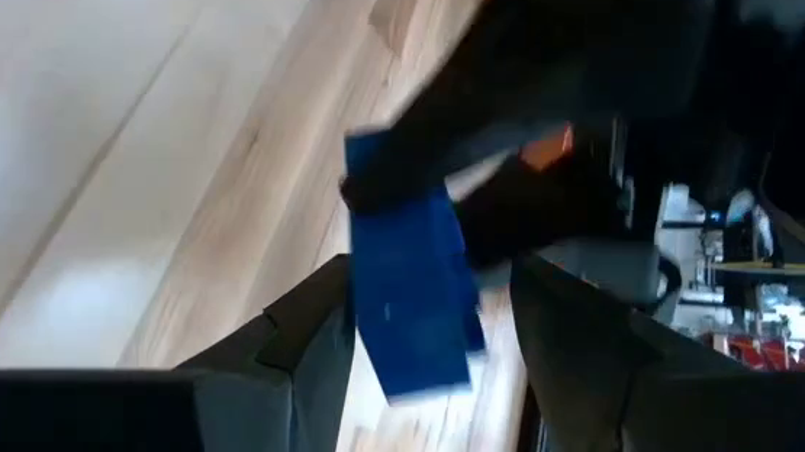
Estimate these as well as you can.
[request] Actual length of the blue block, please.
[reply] In real life, the blue block is about 0.039 meters long.
